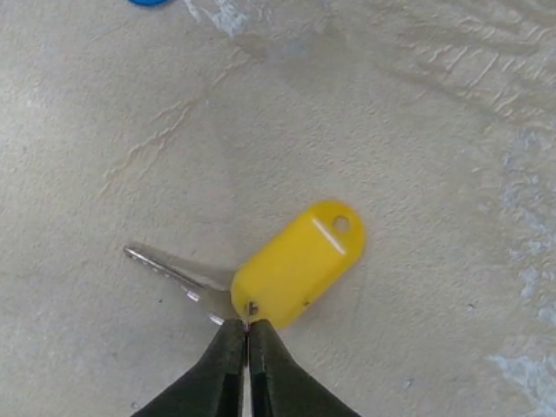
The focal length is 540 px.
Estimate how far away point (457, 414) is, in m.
0.181
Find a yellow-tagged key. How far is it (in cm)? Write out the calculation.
Position in the image: (318, 245)
Edge pixels: (274, 238), (322, 291)
Size in the image = sqrt((322 - 274)**2 + (291 - 238)**2) = 72 px
Real size ~ 2.2 cm
Distance = focal length * real size / size in the image = 540 * 2.2 / 72 = 16.5 cm
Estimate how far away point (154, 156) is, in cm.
17.2
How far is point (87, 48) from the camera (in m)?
0.168
